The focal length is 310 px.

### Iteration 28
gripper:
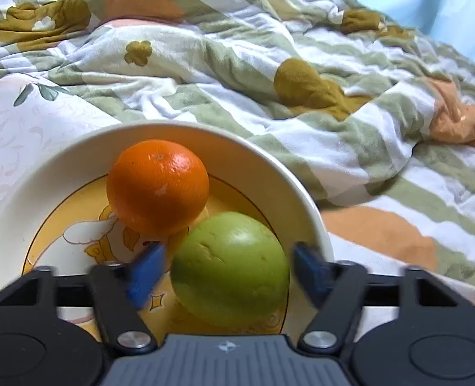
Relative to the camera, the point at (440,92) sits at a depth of 531 millimeters.
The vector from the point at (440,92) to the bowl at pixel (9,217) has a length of 709 millimeters.
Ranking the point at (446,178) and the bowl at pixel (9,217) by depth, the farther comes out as the point at (446,178).
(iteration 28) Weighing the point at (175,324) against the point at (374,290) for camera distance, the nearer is the point at (374,290).

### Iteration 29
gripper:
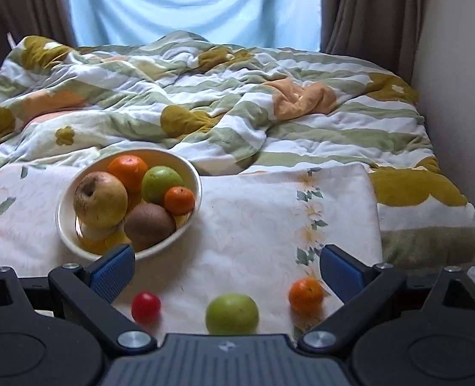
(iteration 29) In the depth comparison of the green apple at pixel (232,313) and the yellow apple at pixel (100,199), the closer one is the green apple.
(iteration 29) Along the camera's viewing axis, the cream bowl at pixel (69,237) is 343 millimeters out.
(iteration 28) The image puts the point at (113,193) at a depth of 164 millimeters.
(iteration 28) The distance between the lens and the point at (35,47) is 663 millimeters.
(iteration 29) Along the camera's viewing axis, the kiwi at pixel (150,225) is 336 millimeters out.
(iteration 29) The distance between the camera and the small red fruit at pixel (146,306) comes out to 291 millimeters.
